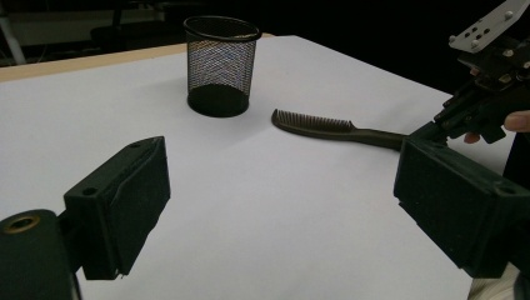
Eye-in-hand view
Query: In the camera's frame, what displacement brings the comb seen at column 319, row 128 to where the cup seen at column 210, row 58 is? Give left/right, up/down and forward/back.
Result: Left: 5.1 in, then up: 2.9 in, then back: 1.9 in
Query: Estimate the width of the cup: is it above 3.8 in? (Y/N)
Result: N
